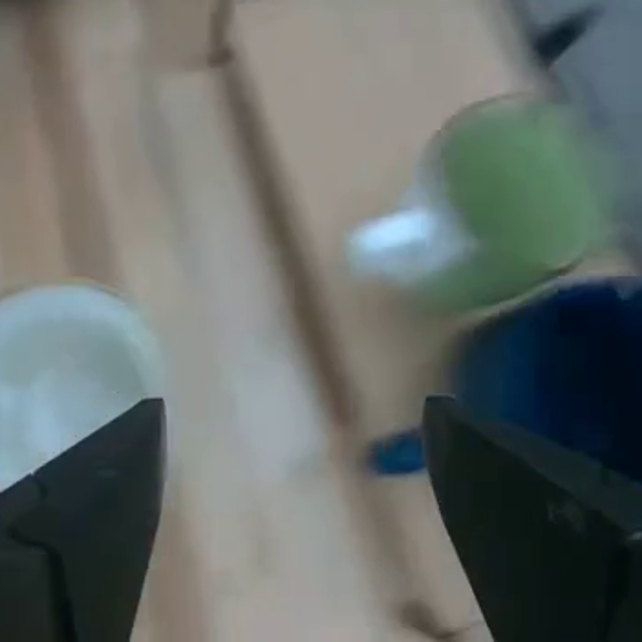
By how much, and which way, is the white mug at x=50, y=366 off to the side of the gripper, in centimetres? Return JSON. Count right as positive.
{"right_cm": -9}
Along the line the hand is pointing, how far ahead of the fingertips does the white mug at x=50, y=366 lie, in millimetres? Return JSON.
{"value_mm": 135}
